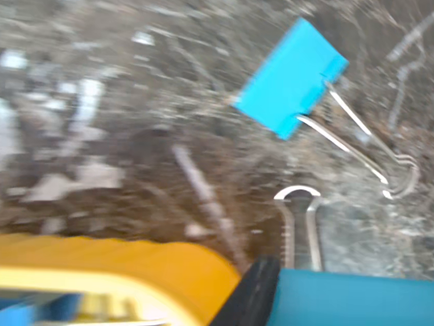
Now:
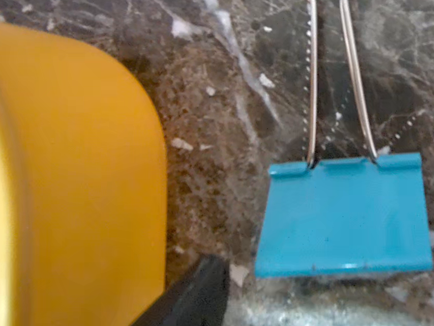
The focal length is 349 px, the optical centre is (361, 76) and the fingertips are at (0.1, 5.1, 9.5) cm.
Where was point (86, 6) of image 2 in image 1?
[124, 214]
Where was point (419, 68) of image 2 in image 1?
[359, 258]
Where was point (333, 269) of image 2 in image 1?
out of view
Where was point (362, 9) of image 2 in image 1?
[321, 218]
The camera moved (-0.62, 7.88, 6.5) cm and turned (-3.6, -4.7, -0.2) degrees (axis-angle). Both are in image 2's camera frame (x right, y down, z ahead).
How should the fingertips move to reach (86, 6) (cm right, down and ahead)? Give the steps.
Match in image 1: (124, 214)
Lens distortion: small, but non-square pixels can throw off triangulation
Estimated depth ≈ 13.0 cm
Right of the camera ≈ -10.3 cm
Down from the camera ≈ -2.4 cm
From the fingertips = (right, down, depth) − fingertips = (-10.3, -2.4, 13.0) − (0.1, 5.1, 9.5) = (-10.4, -7.5, 3.5) cm
If I closed now, would that point be between the fingertips? no
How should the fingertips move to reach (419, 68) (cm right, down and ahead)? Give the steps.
Match in image 1: (359, 258)
Lens distortion: small, but non-square pixels can throw off triangulation
Estimated depth ≈ 11.9 cm
Right of the camera = (x − centre x) × depth / focal length = (419 − 361) × 11.9 / 349 = 2.0 cm
Down from the camera = (y − centre y) × depth / focal length = (68 − 76) × 11.9 / 349 = -0.3 cm
From the fingertips = (right, down, depth) − fingertips = (2.0, -0.3, 11.9) − (0.1, 5.1, 9.5) = (1.9, -5.4, 2.4) cm
If I closed now, would that point be between the fingertips? no
